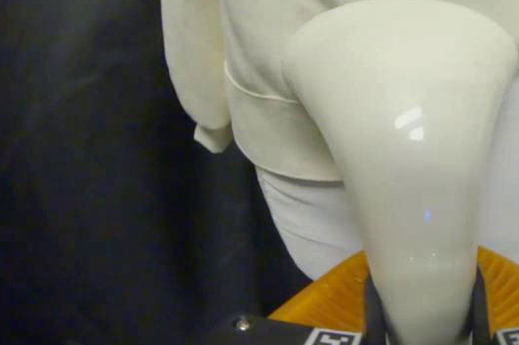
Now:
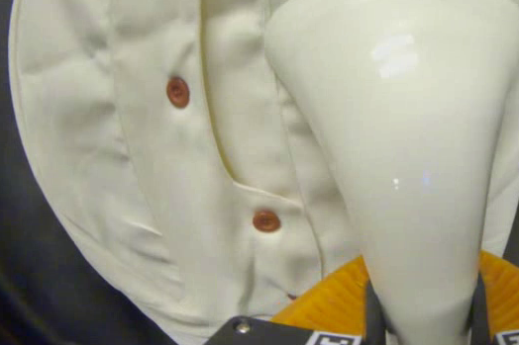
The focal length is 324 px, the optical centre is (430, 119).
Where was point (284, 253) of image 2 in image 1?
out of view
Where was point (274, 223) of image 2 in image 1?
out of view
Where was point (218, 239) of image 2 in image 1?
out of view
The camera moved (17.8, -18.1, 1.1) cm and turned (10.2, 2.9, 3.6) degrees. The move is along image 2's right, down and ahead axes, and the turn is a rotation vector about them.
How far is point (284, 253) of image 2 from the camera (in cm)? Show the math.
In image 1: out of view, so can't triangulate
Depth ≈ 15.3 cm
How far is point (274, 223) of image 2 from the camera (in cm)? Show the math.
In image 1: out of view, so can't triangulate
Depth ≈ 14.8 cm
